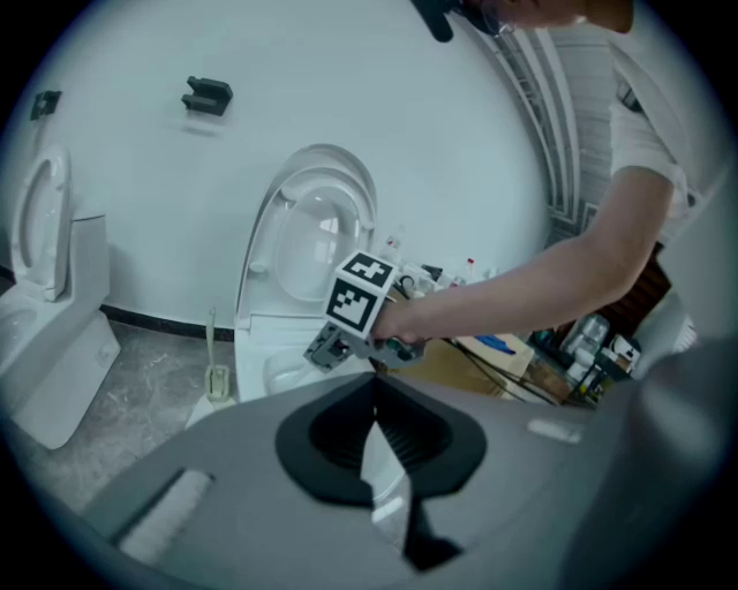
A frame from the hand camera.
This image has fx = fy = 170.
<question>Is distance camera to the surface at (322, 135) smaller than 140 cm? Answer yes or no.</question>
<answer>yes</answer>
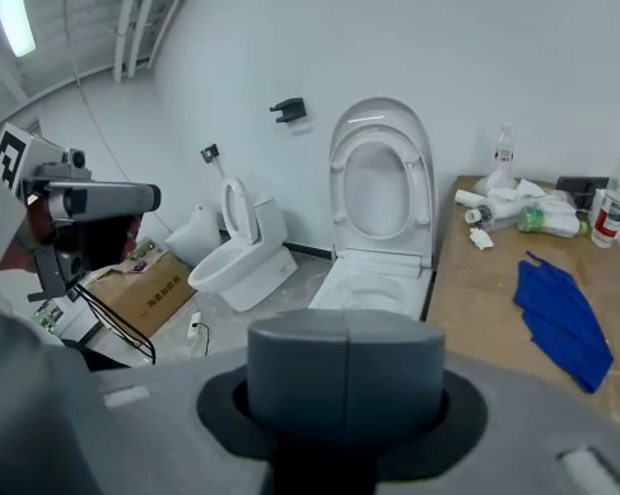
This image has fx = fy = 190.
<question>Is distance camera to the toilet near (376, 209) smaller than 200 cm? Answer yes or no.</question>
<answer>yes</answer>
